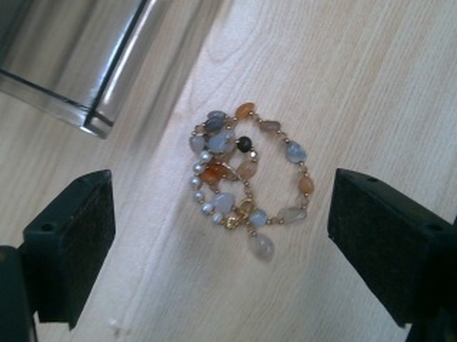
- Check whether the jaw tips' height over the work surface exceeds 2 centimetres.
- Yes.
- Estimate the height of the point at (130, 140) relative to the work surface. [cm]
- ~0.0 centimetres.
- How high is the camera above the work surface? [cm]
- ~15.2 centimetres.
